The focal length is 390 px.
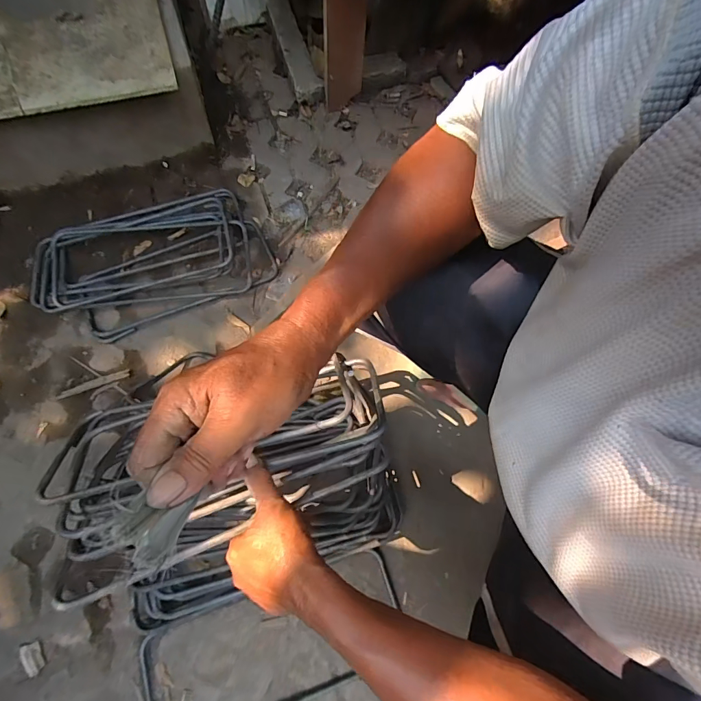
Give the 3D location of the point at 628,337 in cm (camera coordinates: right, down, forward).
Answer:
(14.8, -0.7, 20.8)

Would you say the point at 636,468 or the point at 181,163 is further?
the point at 181,163

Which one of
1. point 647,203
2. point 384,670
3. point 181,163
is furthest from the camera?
point 181,163

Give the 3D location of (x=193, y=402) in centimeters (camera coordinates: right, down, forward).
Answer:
(-9.0, 3.0, 22.3)

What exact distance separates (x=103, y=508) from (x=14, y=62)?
705mm

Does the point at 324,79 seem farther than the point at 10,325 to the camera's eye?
Yes

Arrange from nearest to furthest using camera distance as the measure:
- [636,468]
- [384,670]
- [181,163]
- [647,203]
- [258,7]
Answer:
1. [647,203]
2. [636,468]
3. [384,670]
4. [181,163]
5. [258,7]

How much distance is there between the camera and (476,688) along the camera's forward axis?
0.856 feet

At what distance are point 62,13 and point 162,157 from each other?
23.9 cm

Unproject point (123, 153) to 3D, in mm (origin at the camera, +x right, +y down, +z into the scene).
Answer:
(-443, -384, 765)

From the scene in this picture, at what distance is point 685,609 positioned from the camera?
0.196 meters

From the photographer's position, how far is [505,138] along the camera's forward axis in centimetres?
25.0

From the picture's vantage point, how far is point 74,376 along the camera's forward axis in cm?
65.2

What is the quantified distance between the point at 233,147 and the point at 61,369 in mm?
542

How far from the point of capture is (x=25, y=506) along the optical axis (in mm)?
591

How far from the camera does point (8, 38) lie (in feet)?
2.078

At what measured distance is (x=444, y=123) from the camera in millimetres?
288

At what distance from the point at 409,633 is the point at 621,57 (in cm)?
38.2

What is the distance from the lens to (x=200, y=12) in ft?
2.912

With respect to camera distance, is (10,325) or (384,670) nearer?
(384,670)

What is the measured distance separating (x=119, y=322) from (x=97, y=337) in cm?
4.4

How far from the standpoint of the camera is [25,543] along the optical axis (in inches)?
22.63

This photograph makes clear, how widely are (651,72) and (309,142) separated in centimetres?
78.9
